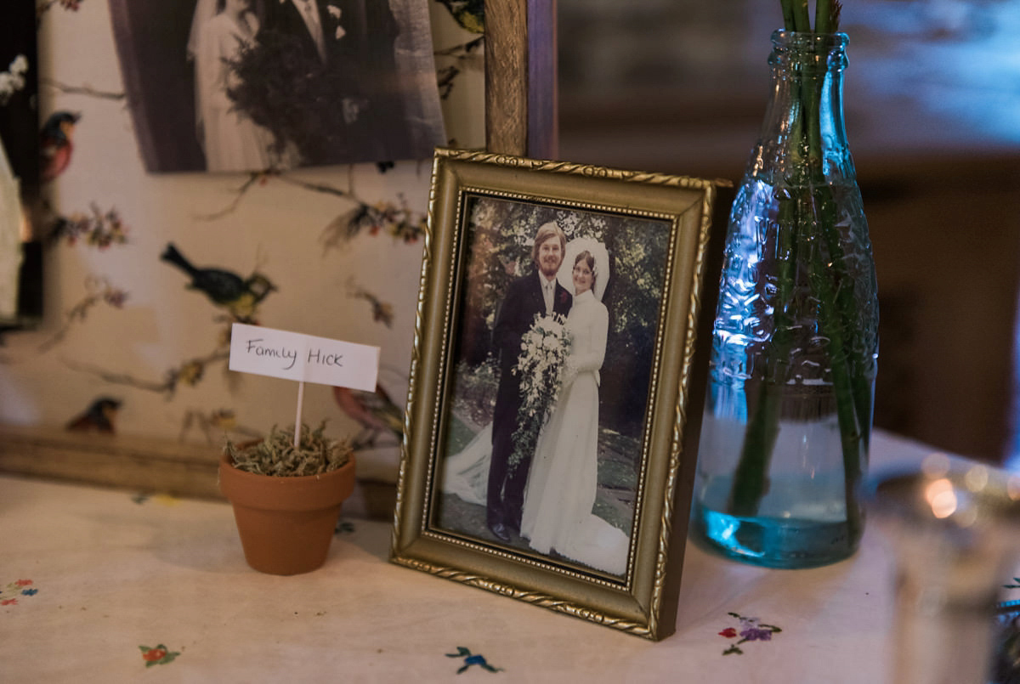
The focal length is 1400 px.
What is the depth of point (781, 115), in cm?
61.3
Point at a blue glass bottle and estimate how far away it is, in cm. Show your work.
Position in the image: (794, 332)
Edge pixels: (777, 565), (810, 35)
Size in pixels = √((810 − 777)² + (565 − 35)²) = 531 px
Real size ≈ 23.5 cm
Distance from the camera = focal length × real size / size in pixels = 1400 × 23.5 / 531 = 62.0 cm
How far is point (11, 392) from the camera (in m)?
0.738
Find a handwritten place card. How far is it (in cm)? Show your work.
Position in the image: (303, 357)
Edge pixels: (230, 345), (377, 370)
Size in pixels = √((377 − 230)² + (370 − 345)²) = 149 px
Real size ≈ 6.7 cm
Distance from the camera = focal length × real size / size in pixels = 1400 × 6.7 / 149 = 63.0 cm
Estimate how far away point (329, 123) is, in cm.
65.5
